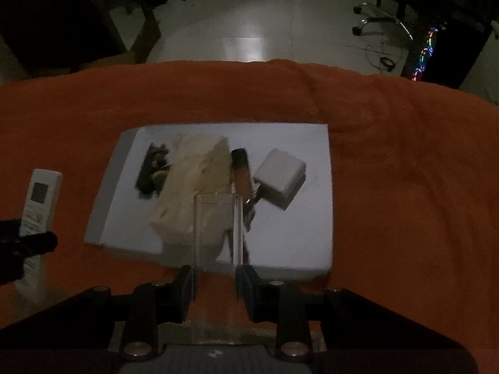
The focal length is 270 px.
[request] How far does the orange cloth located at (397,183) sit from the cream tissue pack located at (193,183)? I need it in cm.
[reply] Best guess: 33.5 cm.
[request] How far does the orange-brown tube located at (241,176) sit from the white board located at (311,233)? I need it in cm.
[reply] Best guess: 12.9 cm.
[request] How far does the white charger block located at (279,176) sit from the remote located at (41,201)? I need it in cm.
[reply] Best guess: 29.7 cm.
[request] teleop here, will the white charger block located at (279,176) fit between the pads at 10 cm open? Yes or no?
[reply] Yes.
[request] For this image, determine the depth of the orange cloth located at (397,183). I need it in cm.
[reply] I'd estimate 38.1 cm.
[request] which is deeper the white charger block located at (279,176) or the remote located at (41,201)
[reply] The white charger block is further.
